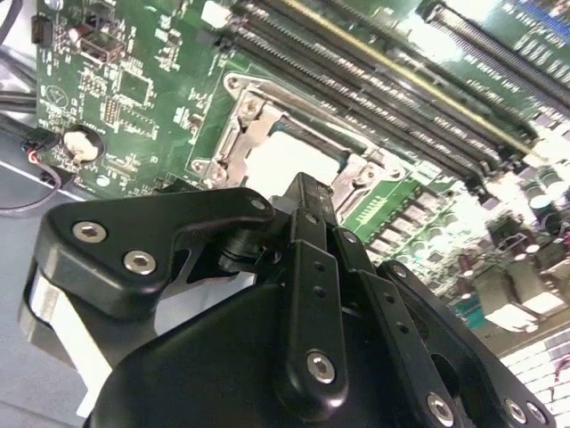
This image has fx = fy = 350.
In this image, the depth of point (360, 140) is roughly 177 millimetres.
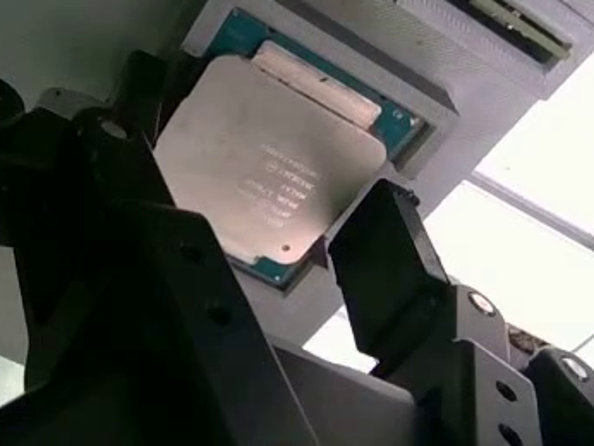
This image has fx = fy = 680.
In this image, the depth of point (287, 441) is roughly 70 millimetres.
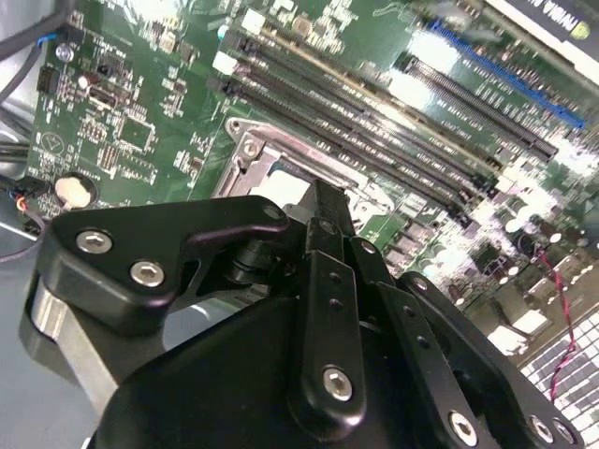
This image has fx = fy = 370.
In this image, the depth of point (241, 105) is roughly 189 millimetres.
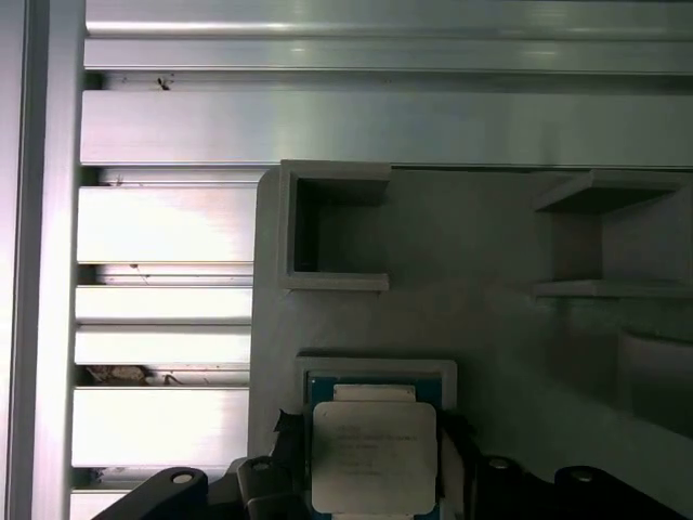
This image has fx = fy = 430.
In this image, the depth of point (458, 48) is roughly 176 millimetres.
